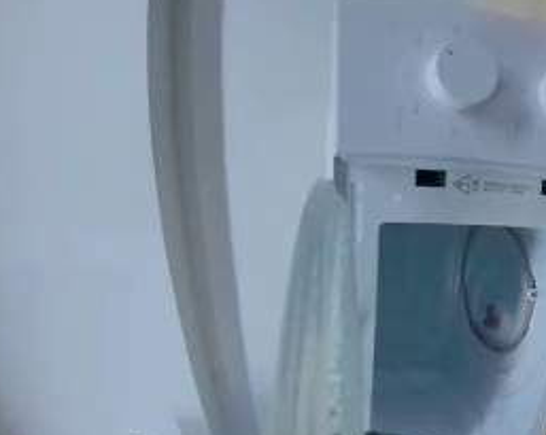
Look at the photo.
point 134,283 distance from lens: 97.8 centimeters
lens-to-point 391,124 distance: 17.4 centimeters
point 464,296 observed depth: 40.7 centimeters
